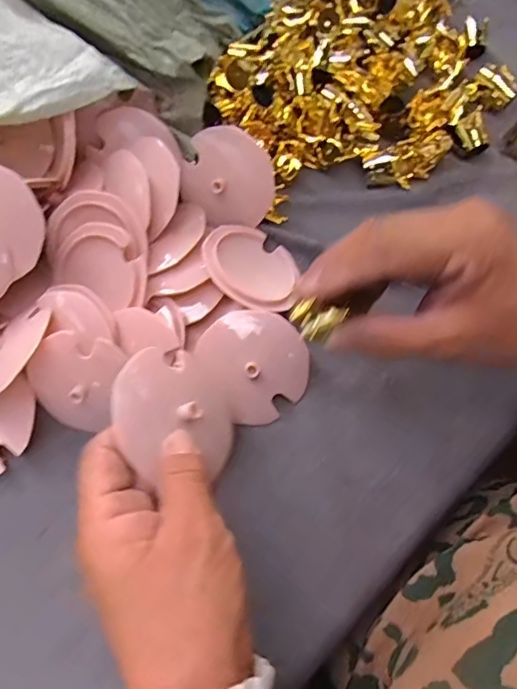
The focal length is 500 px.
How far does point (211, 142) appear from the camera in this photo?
36.8 cm

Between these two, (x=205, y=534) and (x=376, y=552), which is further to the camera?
(x=376, y=552)

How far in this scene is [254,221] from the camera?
15.34 inches

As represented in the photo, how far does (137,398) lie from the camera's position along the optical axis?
248 millimetres

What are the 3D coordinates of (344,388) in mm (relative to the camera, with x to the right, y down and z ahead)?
(60, 30, 346)

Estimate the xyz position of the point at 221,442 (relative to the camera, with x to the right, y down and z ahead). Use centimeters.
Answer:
(-2.0, 5.4, 27.4)

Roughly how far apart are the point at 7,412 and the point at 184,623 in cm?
20.6

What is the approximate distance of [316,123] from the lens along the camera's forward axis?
401mm

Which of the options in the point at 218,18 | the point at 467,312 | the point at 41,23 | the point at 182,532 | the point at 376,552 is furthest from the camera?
the point at 218,18

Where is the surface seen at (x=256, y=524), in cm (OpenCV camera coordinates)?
(-0.2, 11.6, 32.4)

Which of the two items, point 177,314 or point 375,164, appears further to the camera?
point 375,164

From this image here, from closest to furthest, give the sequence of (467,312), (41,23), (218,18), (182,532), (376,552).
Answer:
(182,532), (467,312), (376,552), (41,23), (218,18)

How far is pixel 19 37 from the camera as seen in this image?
350 mm

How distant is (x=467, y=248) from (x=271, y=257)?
0.186m

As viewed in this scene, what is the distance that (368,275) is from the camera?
0.231m

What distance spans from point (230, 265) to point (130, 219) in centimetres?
7.6

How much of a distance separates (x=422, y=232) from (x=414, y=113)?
237 millimetres

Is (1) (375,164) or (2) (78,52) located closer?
(2) (78,52)

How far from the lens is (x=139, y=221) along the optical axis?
346mm

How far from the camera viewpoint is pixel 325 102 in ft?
1.345

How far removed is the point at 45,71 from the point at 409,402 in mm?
340

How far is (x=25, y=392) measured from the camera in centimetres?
33.5
